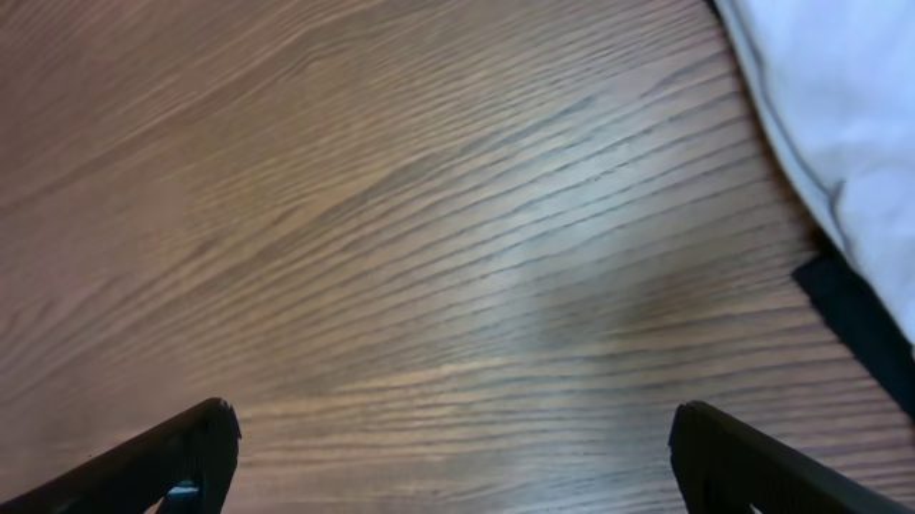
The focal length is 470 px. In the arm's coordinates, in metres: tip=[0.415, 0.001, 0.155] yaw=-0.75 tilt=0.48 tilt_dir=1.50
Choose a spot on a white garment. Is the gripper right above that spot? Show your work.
White garment: at (824, 49)
Spot straight below the gripper: (548, 302)
Gap right in the picture ≈ 0.104 m
Gap up in the picture ≈ 0.107 m
Picture right, in the arm's axes = (cos(yaw), sin(yaw)) = (cos(-0.75), sin(-0.75)) = (0.732, -0.682)
Picture up, in the arm's axes = (-sin(yaw), cos(yaw)) = (0.682, 0.732)
Move = gap right × picture right + gap up × picture up = 0.104 × (0.732, -0.682) + 0.107 × (0.682, 0.732) = (0.149, 0.007) m
Target = tip + move = (0.415, 0.001) + (0.149, 0.007) = (0.564, 0.008) m
Distance to move = √(0.149² + 0.007²) = 0.149 m
Lined up (within 0.02 m)? 0.149 ≥ 0.02, so no
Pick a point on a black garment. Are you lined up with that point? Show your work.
Black garment: at (844, 299)
Spot straight below the gripper: (548, 302)
Gap right in the picture ≈ 0.126 m
Gap up in the picture ≈ 0.012 m
Picture right, in the arm's axes = (cos(yaw), sin(yaw)) = (cos(-0.75), sin(-0.75)) = (0.732, -0.682)
Picture up, in the arm's axes = (-sin(yaw), cos(yaw)) = (0.682, 0.732)
Move = gap right × picture right + gap up × picture up = 0.126 × (0.732, -0.682) + 0.012 × (0.682, 0.732) = (0.100, -0.077) m
Target = tip + move = (0.415, 0.001) + (0.100, -0.077) = (0.515, -0.076) m
Distance to move = √(0.100² + (-0.077)²) = 0.126 m
Lined up (within 0.02 m)? 0.126 ≥ 0.02, so no
